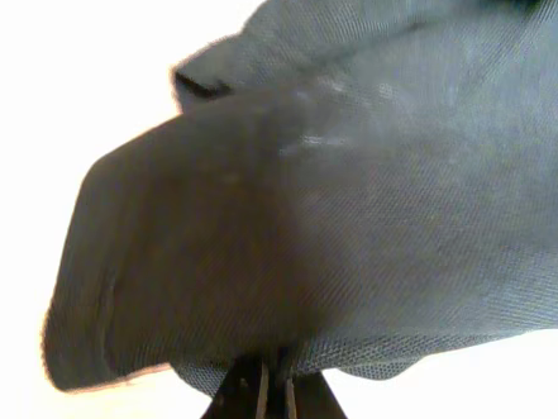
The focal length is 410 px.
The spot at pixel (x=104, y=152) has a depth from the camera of 14 cm.
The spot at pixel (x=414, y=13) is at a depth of 15 cm.
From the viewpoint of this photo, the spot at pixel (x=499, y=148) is 15 cm away.
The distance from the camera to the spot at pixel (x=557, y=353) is 17 cm.
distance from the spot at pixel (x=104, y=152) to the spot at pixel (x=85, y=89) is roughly 2 cm
